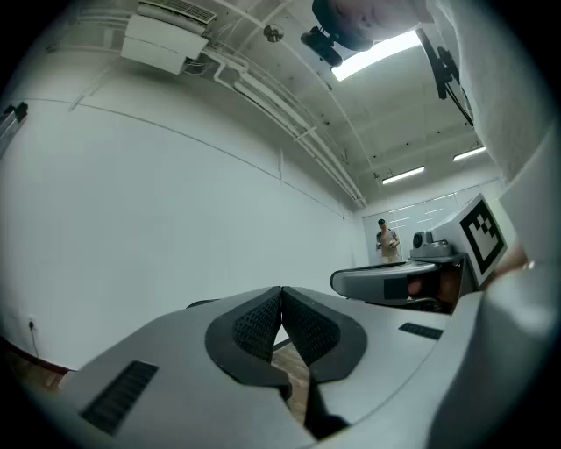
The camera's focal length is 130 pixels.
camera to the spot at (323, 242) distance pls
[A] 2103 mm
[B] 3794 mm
A

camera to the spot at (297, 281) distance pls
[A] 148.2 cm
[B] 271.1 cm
A

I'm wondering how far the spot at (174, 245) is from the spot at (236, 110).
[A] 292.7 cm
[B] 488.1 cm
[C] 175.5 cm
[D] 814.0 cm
C

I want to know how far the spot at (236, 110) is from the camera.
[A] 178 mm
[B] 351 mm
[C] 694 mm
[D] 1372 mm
D

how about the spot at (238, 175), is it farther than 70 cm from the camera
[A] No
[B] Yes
B

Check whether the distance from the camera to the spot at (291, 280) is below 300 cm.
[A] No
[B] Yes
B

